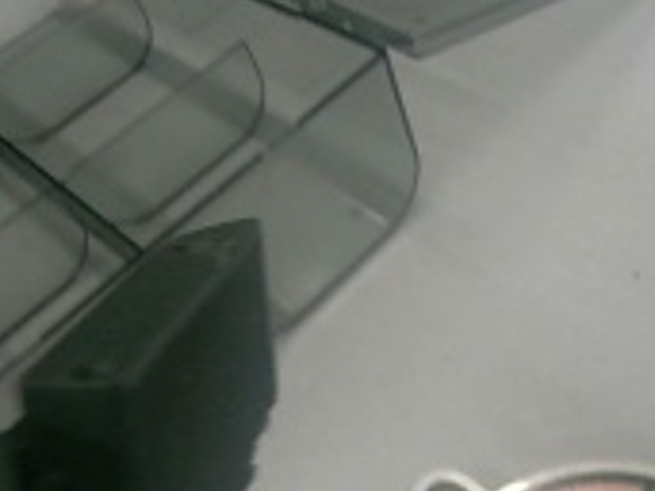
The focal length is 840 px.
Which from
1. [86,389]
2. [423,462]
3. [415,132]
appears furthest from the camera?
[415,132]

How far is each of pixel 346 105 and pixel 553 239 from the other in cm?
5.6

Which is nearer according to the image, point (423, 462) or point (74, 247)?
point (423, 462)

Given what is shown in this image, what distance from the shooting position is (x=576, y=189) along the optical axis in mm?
194

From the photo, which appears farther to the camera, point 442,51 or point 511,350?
point 442,51

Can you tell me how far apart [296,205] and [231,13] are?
0.068 m

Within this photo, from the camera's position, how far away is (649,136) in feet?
0.647

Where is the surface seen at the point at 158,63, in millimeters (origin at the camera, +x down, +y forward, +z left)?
(-56, 276, 50)

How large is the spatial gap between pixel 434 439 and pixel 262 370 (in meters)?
0.081

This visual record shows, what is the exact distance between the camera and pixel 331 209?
18.7 cm

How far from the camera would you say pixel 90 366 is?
0.075 meters

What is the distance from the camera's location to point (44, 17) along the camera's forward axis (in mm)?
318

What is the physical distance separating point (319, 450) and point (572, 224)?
3.00 inches

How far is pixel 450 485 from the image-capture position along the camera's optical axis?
0.519 ft

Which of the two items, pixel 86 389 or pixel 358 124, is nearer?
pixel 86 389

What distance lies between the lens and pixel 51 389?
0.073m

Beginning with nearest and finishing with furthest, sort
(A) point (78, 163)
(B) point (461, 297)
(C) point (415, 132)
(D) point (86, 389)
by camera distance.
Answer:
(D) point (86, 389) → (B) point (461, 297) → (C) point (415, 132) → (A) point (78, 163)

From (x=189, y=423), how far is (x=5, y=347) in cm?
15.2

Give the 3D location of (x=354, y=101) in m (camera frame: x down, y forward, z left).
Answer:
(-0.029, 0.175, -0.006)

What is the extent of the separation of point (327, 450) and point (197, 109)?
0.401 ft

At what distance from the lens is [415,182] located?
0.203 metres

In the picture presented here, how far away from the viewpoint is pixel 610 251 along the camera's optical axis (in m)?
0.180

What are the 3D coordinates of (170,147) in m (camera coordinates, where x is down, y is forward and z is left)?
(-0.027, 0.248, 0.042)
